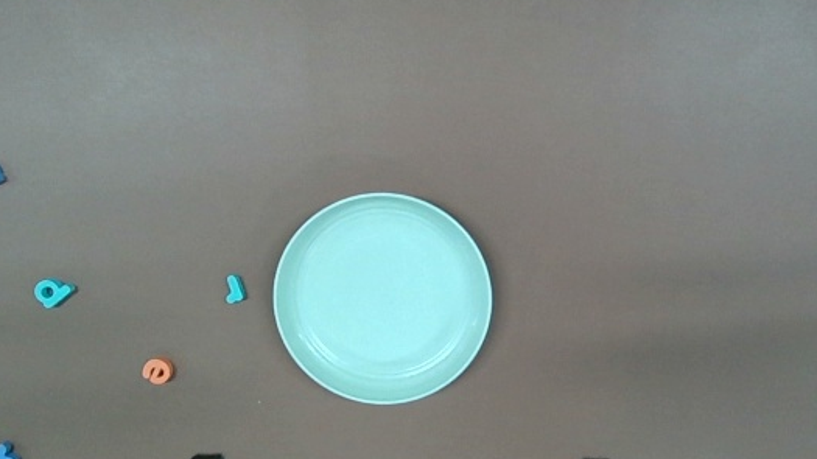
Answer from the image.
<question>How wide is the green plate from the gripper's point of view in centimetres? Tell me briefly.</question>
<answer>In reality, the green plate is 20.0cm wide.</answer>
